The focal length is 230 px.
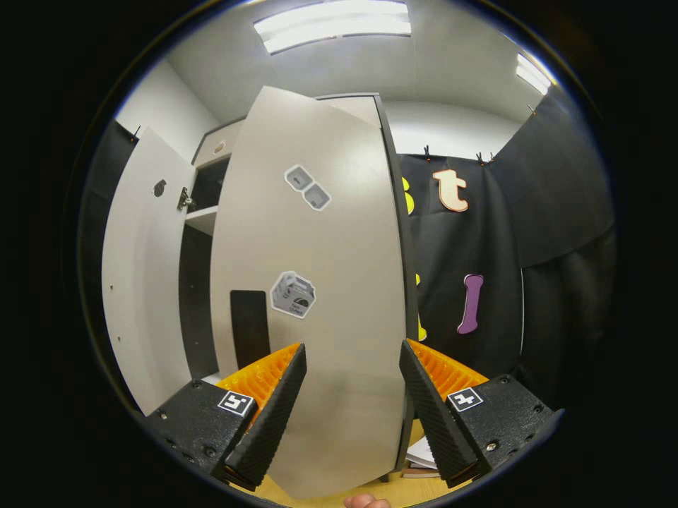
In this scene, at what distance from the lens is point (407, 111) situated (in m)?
1.371

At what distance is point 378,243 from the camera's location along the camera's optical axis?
283mm

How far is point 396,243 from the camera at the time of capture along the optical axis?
0.960ft

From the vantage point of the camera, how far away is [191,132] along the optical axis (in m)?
1.585

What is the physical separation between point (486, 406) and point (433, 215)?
92.2cm

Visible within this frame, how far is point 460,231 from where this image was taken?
2.840 feet

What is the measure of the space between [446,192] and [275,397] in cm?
104.4

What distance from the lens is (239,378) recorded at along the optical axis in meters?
0.093

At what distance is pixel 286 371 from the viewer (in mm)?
108

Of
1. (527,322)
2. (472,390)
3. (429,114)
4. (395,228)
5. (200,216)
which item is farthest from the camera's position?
(429,114)

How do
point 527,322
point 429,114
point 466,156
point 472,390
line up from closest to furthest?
point 472,390 → point 527,322 → point 466,156 → point 429,114

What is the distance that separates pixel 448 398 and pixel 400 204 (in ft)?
0.949

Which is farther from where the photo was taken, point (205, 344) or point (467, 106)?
point (467, 106)

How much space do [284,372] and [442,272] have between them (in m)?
0.837

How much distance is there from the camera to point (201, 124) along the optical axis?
1.699 metres

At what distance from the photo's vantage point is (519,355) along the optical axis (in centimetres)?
78.4

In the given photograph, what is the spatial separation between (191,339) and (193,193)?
1.358 feet

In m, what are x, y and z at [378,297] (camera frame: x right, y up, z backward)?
(0.048, -0.060, -0.267)

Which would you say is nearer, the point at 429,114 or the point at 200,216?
the point at 200,216

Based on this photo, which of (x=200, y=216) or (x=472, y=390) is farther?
(x=200, y=216)

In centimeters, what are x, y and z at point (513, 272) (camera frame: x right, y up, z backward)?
(87.1, -10.0, -86.5)

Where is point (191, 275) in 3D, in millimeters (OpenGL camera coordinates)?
(-373, -59, -476)

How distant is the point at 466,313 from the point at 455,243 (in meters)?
0.344
